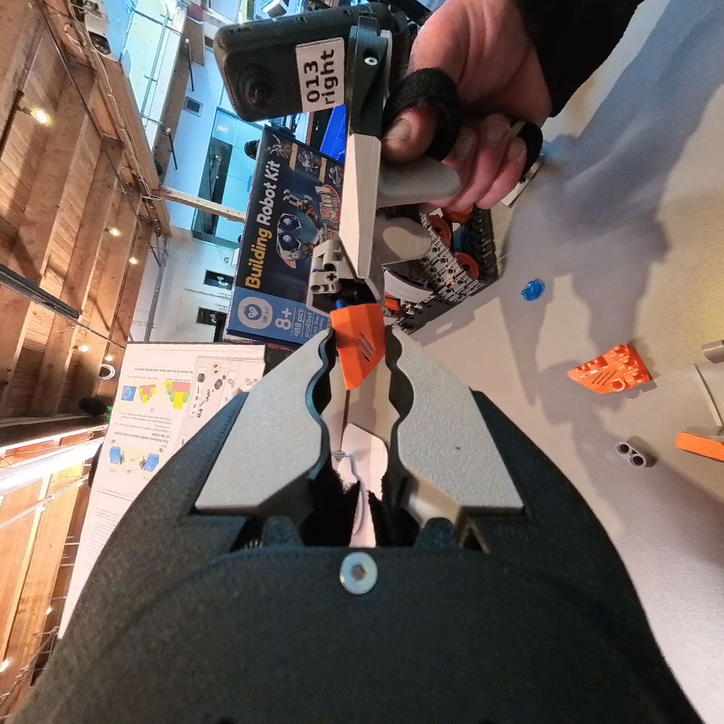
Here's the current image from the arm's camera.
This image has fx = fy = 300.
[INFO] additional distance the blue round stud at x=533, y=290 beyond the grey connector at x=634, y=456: 7.5cm
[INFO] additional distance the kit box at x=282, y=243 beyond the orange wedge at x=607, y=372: 25.0cm
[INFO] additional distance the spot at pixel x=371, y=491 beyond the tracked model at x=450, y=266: 15.2cm
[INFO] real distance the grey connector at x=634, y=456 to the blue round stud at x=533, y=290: 13.1cm
